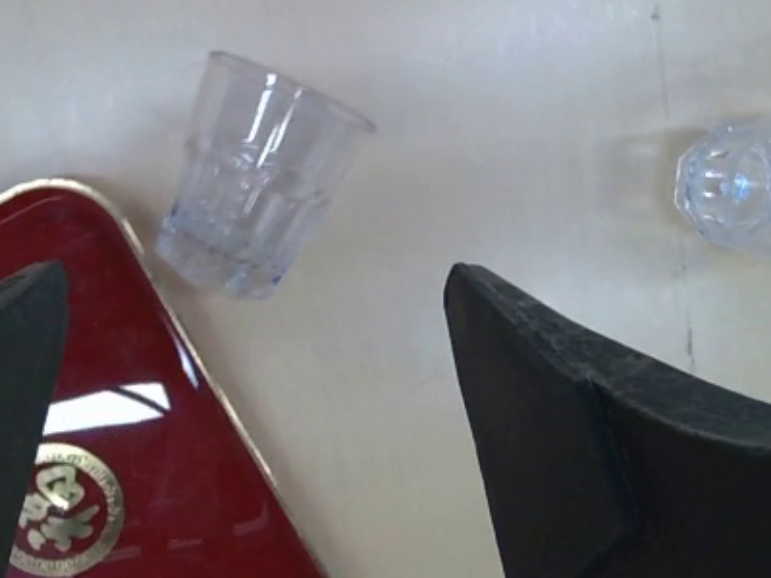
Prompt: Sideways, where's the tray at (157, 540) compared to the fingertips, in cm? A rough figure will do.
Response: Estimate: 5 cm to the left.

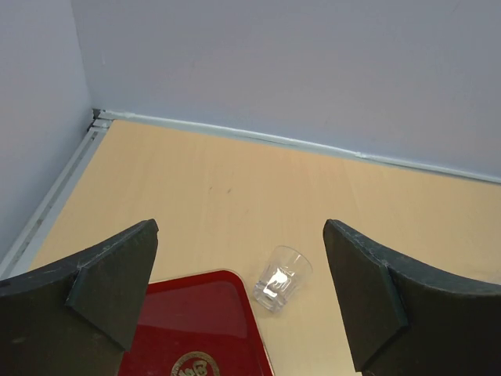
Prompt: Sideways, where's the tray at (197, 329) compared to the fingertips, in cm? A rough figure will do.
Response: Estimate: 6 cm to the left.

